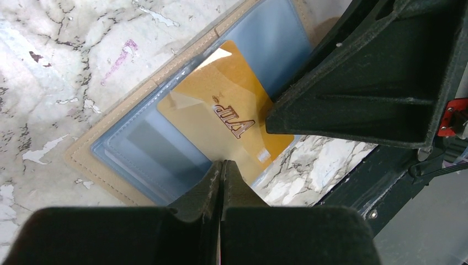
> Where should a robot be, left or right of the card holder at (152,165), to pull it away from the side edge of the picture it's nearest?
Right
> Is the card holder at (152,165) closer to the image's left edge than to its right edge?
Yes
